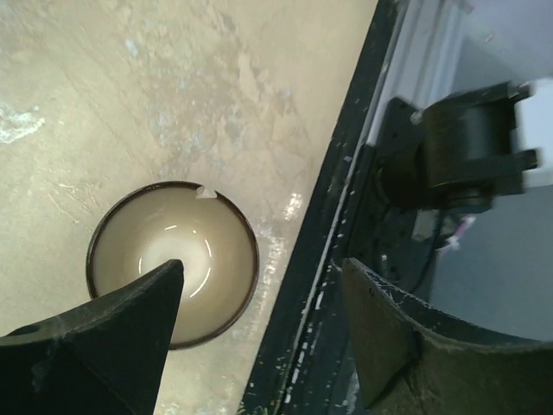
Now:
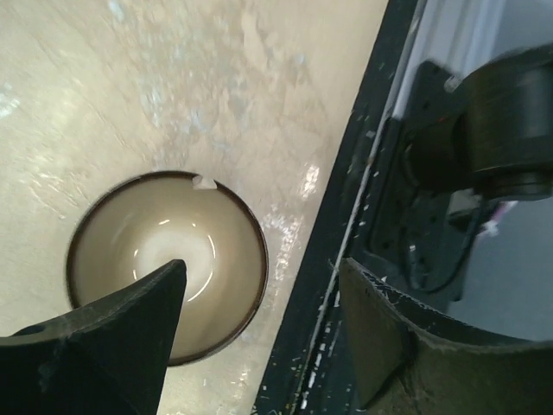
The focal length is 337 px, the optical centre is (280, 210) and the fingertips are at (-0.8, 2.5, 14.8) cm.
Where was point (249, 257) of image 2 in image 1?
[242, 259]
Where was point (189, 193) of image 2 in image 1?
[192, 202]
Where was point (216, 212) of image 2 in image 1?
[215, 219]
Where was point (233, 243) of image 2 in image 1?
[228, 248]
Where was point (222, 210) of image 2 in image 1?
[220, 218]
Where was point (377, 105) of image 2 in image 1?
[353, 133]
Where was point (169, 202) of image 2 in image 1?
[175, 210]
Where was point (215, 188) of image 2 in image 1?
[215, 198]
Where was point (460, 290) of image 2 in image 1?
[427, 297]
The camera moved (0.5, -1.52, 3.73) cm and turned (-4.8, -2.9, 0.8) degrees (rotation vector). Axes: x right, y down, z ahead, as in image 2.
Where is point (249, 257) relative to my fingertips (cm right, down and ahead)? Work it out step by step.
In image 1: (242, 259)
Lens distortion: small
With the camera's turn undone = (242, 259) rotated by (4.8, 2.9, -0.8) degrees = (260, 231)
Parallax in y = 231 − 257 = -26 px
Pixels from centre = 231 − 210 = 21 px
Depth = (focal length × move down − pixels from centre × move ahead) ÷ parallax = (337 × (-1.52) − 21 × 3.73) ÷ (-26) = (-512.24 − 78.33) ÷ (-26) = -590.57 ÷ (-26) = 22.7 cm
Right of the camera = (x − centre x) × depth ÷ focal length = (249 − 280) × 22.7 ÷ 337 = -2.1 cm
Down from the camera = (y − centre y) × depth ÷ focal length = (257 − 210) × 22.7 ÷ 337 = 3.2 cm
Offset = (right, down, depth) − fingertips = (-2.1, 3.2, 22.7) − (-0.8, 2.5, 14.8) = (-1.3, 0.7, 7.9) cm
Would the fingertips close on that exact spot? no
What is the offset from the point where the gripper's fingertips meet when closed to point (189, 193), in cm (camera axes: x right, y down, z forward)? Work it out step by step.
In image 1: (192, 202)
Lens distortion: small
With the camera's turn undone = (192, 202) rotated by (4.8, 2.9, -0.8) degrees = (209, 175)
Parallax in x = 209 − 189 = 20 px
Pixels from centre = 209 − 280 = -71 px
Depth = (focal length × move right − pixels from centre × move ahead) ÷ parallax = (337 × 0.5 − (-71) × 3.73) ÷ 20 = (168.5 − (-264.83)) ÷ 20 = 433.33 ÷ 20 = 21.7 cm
Right of the camera = (x − centre x) × depth ÷ focal length = (189 − 280) × 21.7 ÷ 337 = -5.9 cm
Down from the camera = (y − centre y) × depth ÷ focal length = (193 − 210) × 21.7 ÷ 337 = -1.1 cm
Offset = (right, down, depth) − fingertips = (-5.9, -1.1, 21.7) − (-0.8, 2.5, 14.8) = (-5.1, -3.6, 6.9) cm
Would the fingertips close on that exact spot? no
